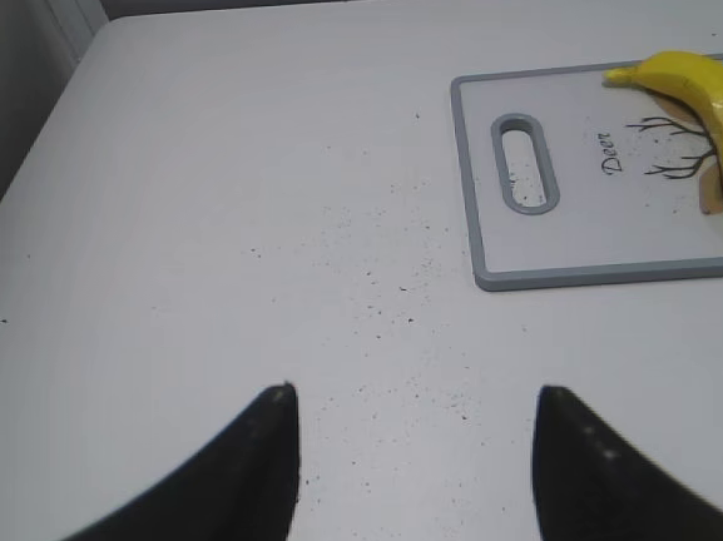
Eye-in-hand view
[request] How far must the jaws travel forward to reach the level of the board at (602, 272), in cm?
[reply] Approximately 26.1 centimetres.
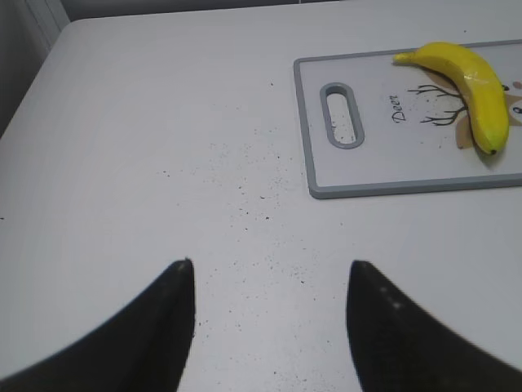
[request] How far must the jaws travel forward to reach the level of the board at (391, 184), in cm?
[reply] Approximately 26.1 centimetres.
